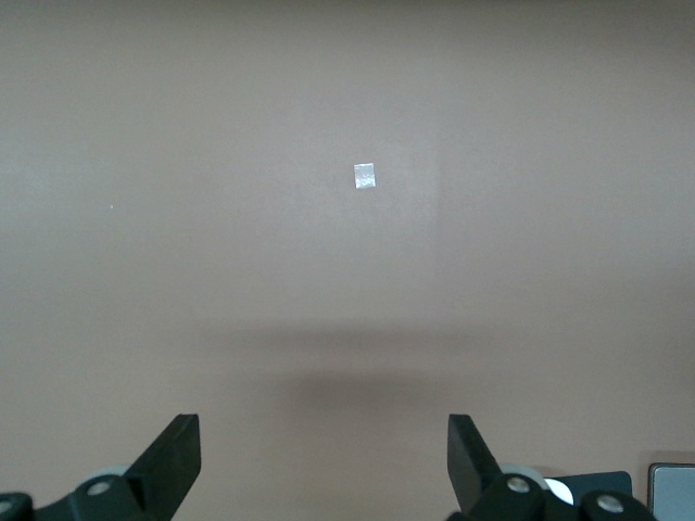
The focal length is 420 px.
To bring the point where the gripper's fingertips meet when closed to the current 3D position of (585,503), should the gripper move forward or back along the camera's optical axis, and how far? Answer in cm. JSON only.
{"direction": "back", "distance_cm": 6.8}

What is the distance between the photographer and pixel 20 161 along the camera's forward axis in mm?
541

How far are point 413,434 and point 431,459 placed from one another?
0.134 feet

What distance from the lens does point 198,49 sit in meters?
0.52

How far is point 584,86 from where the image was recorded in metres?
0.51

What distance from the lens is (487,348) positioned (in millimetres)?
532

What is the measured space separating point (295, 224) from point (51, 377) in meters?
0.39

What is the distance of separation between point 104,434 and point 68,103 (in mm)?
435

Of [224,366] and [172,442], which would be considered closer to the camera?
[172,442]

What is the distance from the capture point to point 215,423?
21.62 inches

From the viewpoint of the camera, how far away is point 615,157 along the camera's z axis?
0.51 metres

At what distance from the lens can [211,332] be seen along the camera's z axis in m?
0.54

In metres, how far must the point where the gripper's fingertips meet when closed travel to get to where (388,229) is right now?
0.38

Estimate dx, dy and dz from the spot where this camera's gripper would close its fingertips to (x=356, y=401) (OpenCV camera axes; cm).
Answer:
(1.8, 11.2, 37.7)

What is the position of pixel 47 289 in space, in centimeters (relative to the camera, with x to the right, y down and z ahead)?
(-40.0, 3.1, 54.9)

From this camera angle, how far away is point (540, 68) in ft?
1.67

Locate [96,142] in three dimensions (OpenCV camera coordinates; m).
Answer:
(-0.327, -0.158, 0.536)

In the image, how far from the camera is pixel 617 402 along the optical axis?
52.9 centimetres

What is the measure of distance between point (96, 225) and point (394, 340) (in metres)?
0.41

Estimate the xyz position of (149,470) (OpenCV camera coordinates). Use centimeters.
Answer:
(-5.5, 5.6, 11.5)

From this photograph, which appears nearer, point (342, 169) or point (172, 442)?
point (172, 442)

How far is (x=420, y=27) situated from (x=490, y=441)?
52.6cm

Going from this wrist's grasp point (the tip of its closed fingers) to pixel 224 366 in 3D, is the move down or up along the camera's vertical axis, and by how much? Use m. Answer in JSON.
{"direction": "down", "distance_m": 0.069}

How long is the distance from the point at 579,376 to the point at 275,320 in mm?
392
